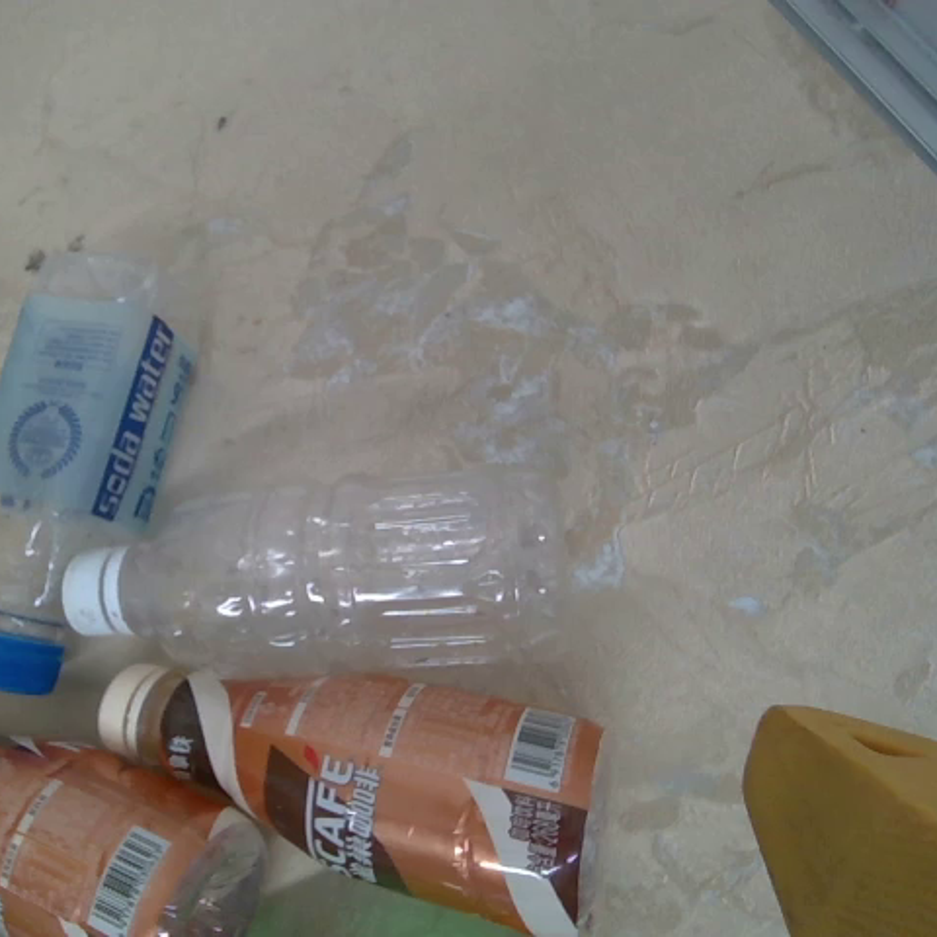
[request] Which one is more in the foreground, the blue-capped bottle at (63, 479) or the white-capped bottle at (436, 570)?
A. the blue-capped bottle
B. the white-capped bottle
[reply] B.
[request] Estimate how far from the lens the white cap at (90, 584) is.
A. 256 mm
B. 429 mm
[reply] A.
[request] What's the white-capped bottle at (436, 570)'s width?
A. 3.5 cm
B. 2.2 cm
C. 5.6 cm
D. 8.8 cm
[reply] C.
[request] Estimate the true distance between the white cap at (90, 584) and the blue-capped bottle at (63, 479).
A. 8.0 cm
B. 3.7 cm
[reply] B.
